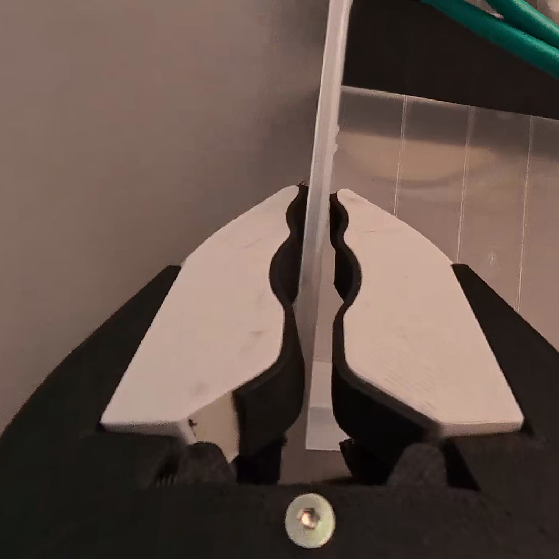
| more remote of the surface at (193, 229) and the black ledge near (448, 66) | the surface at (193, 229) |
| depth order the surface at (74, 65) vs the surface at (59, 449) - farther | the surface at (74, 65) |
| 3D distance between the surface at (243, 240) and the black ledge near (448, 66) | 0.119 metres |
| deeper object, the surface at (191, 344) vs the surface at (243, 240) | the surface at (243, 240) |
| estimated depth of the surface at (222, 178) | 0.196 metres |
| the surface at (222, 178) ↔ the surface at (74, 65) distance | 0.080 metres |
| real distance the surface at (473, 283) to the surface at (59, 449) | 0.077 metres |
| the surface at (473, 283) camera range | 0.087 metres |
